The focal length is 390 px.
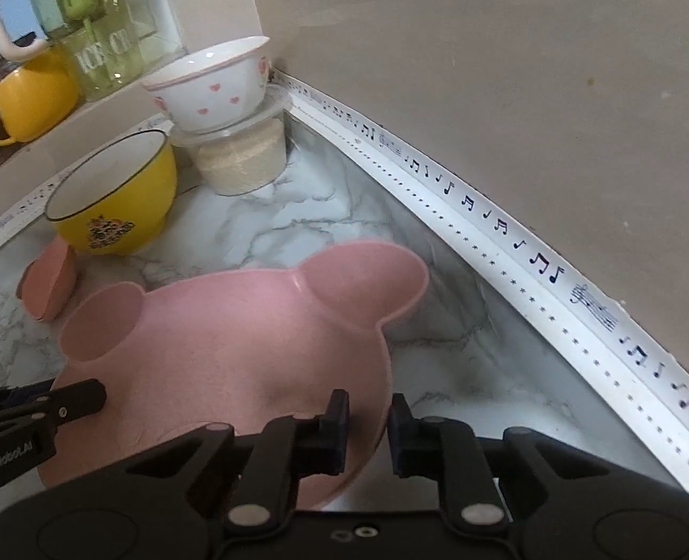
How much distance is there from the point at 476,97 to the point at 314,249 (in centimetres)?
16.2

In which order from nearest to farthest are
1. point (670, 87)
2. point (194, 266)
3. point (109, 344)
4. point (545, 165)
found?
1. point (670, 87)
2. point (545, 165)
3. point (109, 344)
4. point (194, 266)

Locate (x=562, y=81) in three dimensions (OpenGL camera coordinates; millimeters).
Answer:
(68, 65, -101)

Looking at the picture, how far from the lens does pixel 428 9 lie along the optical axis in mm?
138

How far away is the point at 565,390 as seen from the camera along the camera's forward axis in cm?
14.8

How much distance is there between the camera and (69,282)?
29.6 centimetres

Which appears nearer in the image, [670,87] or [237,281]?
[670,87]

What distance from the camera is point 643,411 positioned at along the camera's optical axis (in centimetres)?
10.7

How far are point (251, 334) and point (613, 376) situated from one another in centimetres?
17.1

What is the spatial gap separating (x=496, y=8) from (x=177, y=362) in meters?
0.22

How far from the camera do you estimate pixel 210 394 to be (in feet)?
0.61

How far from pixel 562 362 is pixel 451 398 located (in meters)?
0.06

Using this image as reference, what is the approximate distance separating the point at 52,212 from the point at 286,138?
23.5 cm

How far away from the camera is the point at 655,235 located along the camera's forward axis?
0.09m

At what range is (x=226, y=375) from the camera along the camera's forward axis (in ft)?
0.63

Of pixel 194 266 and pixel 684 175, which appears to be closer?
pixel 684 175

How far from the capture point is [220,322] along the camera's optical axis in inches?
8.21

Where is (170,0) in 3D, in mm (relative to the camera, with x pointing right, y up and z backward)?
(-174, 276, -289)

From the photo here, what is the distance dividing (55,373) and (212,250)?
6.49 inches

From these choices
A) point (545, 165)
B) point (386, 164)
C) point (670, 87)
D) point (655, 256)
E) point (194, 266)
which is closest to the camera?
point (670, 87)

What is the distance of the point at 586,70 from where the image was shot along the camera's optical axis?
9.0cm

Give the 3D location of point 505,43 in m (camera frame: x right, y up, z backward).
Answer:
(0.055, 0.085, -0.113)

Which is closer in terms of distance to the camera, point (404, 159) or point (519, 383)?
point (519, 383)
